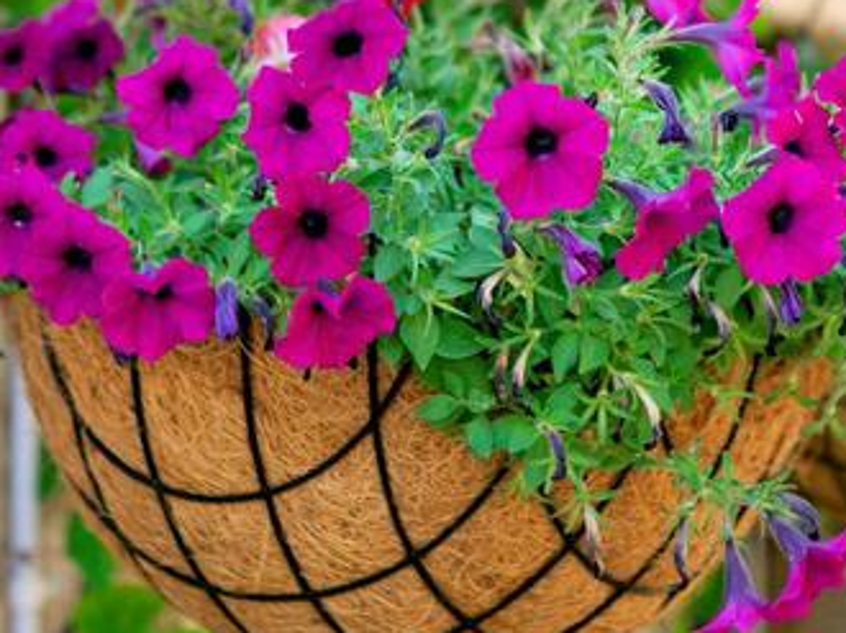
1. Estimate the camera's range to the petunia plant located at [490, 193]. Tell me briefly.
Maybe 1.29 meters.
2. To grasp the magenta petunia flower located at [542, 152], what opening width is needed? Tell me briefly.
About 0.06 meters.
3. camera to the coconut fiber liner located at [373, 506] distance pls
Tell me briefly.
I'd estimate 1.30 meters.
4. If you stretched a string from the coconut fiber liner located at [373, 506] straight to the petunia plant located at [490, 193], how long would it be? Tell me briefly.
0.15 meters
